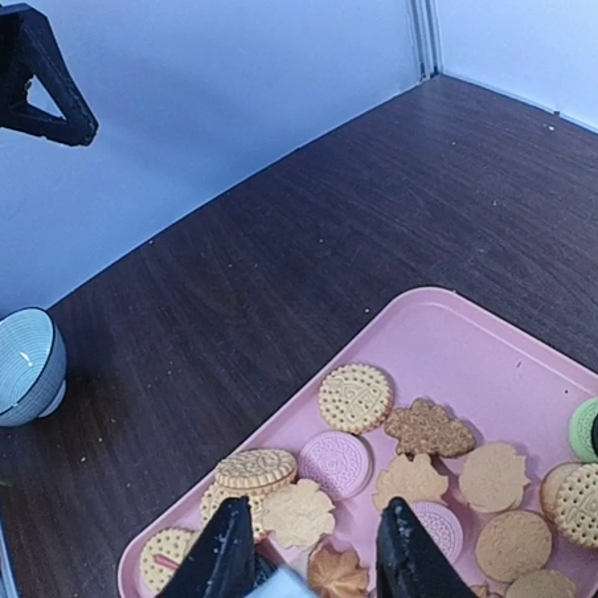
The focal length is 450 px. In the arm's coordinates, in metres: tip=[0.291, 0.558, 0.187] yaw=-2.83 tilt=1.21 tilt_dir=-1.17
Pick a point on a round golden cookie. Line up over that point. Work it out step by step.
Round golden cookie: pixel (594, 512)
Spot straight below the gripper: (387, 584)
Offset right in the image: about 0.118 m
Offset up in the image: about 0.014 m
Image right, in the arm's axes = (cos(yaw), sin(yaw)) = (cos(-2.83), sin(-2.83)) = (-0.952, -0.307)
Image up, in the arm's axes = (-sin(yaw), cos(yaw)) = (0.307, -0.952)
Move = offset right * image right + offset up * image up = 0.118 * (-0.952, -0.307) + 0.014 * (0.307, -0.952) = (-0.108, -0.050) m
New position = tip + move = (0.291, 0.558) + (-0.108, -0.050) = (0.183, 0.508) m
Distance to move = sqrt((-0.108)^2 + (-0.050)^2) = 0.119 m
Already lined up (within 0.02 m)? 0.119 >= 0.02, so no
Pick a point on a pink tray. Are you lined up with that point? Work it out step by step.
Pink tray: pixel (447, 352)
Spot straight below the gripper: (387, 584)
Offset right in the image: about 0.056 m
Offset up in the image: about 0.145 m
Image right, in the arm's axes = (cos(yaw), sin(yaw)) = (cos(-2.83), sin(-2.83)) = (-0.952, -0.307)
Image up, in the arm's axes = (-sin(yaw), cos(yaw)) = (0.307, -0.952)
Move = offset right * image right + offset up * image up = 0.056 * (-0.952, -0.307) + 0.145 * (0.307, -0.952) = (-0.009, -0.155) m
New position = tip + move = (0.291, 0.558) + (-0.009, -0.155) = (0.282, 0.403) m
Distance to move = sqrt((-0.009)^2 + (-0.155)^2) = 0.155 m
Lined up (within 0.02 m)? 0.155 >= 0.02, so no
